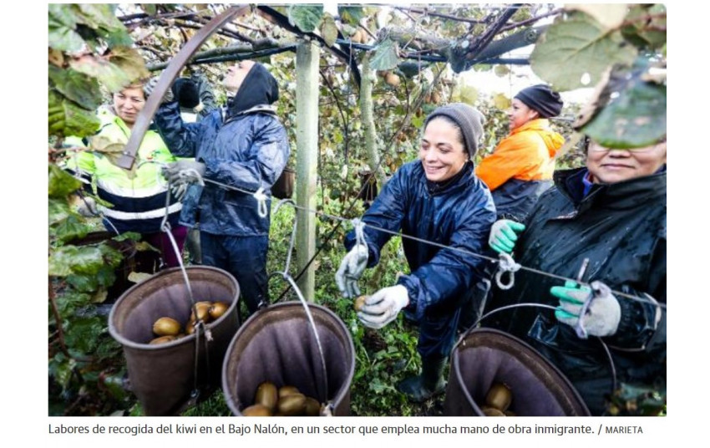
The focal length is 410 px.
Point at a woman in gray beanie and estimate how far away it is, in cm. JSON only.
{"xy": [428, 218], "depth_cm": 156.3}
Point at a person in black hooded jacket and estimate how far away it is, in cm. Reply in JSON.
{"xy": [602, 258], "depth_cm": 111.4}
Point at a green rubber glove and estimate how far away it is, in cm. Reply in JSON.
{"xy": [593, 313], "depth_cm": 102.8}
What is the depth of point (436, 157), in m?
1.453
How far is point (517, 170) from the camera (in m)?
2.118
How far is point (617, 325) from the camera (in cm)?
102.2
